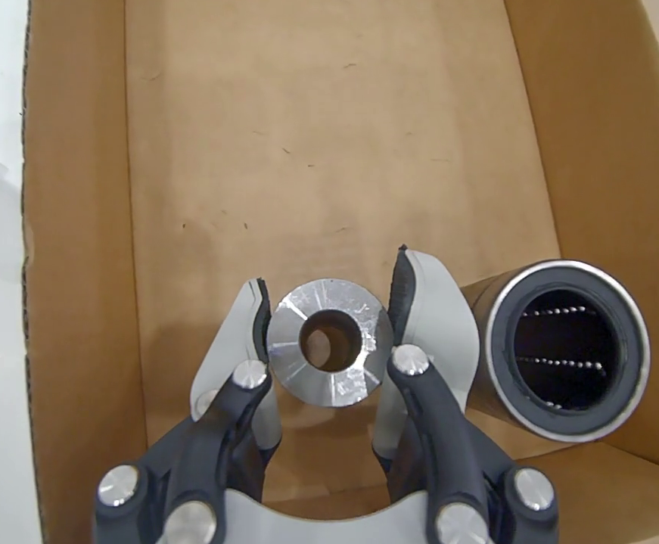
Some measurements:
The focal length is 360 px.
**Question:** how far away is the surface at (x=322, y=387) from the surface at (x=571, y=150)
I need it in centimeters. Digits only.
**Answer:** 15.6

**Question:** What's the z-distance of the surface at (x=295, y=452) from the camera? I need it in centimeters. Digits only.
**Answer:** 15.3

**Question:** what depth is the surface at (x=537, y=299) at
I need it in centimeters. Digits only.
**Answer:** 10.7

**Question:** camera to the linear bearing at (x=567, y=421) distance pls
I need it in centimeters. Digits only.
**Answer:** 9.4

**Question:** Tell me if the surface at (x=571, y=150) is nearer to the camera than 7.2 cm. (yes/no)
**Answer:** no

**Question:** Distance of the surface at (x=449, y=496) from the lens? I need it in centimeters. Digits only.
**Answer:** 5.9

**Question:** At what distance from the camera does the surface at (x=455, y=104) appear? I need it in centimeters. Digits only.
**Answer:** 18.2

